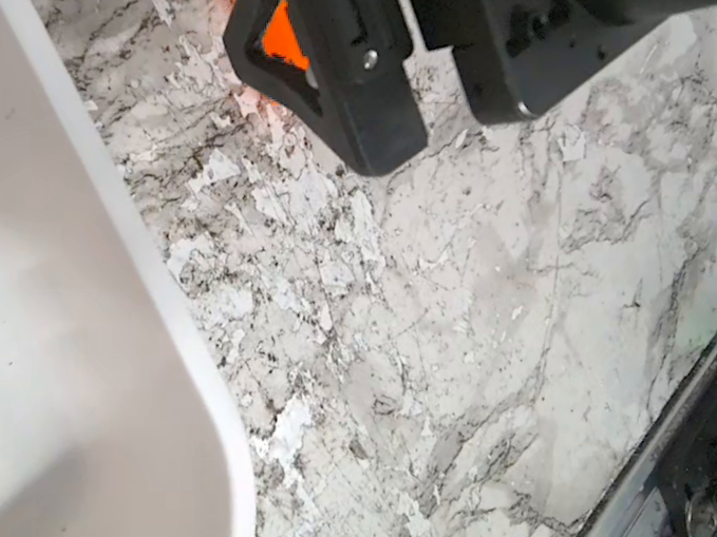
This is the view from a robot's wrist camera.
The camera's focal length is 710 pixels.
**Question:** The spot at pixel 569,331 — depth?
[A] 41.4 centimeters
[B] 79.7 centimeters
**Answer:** [A] 41.4 centimeters

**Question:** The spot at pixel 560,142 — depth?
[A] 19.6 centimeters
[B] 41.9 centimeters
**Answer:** [B] 41.9 centimeters

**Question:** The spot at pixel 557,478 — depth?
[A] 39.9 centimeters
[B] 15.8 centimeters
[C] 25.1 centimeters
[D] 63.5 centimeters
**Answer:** [A] 39.9 centimeters

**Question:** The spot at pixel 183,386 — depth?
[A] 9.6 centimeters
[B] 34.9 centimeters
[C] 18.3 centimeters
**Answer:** [C] 18.3 centimeters

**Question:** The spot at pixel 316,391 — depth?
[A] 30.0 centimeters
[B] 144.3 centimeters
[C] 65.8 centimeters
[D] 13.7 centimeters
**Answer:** [A] 30.0 centimeters

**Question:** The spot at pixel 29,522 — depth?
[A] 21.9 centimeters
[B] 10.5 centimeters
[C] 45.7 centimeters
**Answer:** [A] 21.9 centimeters

